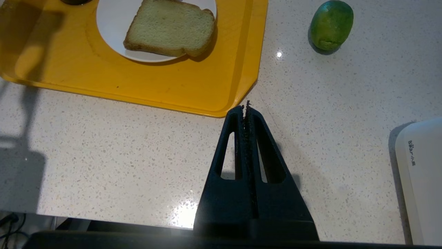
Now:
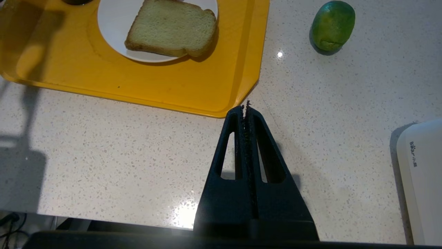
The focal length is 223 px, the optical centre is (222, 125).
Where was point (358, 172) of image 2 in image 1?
[357, 171]
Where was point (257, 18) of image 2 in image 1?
[256, 18]
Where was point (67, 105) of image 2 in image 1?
[66, 106]
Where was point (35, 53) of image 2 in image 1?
[34, 54]
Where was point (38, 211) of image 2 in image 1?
[38, 212]
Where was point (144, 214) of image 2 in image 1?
[143, 214]
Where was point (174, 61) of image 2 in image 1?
[173, 61]
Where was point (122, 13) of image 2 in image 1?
[121, 13]
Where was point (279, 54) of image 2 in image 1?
[278, 53]
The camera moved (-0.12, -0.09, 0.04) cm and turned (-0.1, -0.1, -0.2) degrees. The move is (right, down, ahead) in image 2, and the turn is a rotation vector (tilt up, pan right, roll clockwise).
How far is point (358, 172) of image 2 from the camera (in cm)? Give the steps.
In image 1: (357, 171)
Lens distortion: small
Without the rotation = (357, 171) rotated by (0.1, 0.1, 0.2) degrees = (357, 171)
Shift in x = 357 − 358 = -1 px, too small to triangulate
Depth by eye ≈ 32.7 cm
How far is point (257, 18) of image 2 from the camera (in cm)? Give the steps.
In image 1: (256, 18)
Lens distortion: small
Without the rotation = (256, 18) rotated by (0.1, 0.1, 0.2) degrees = (257, 18)
Shift in x = 257 − 257 = 0 px, too small to triangulate
Depth by eye ≈ 35.5 cm
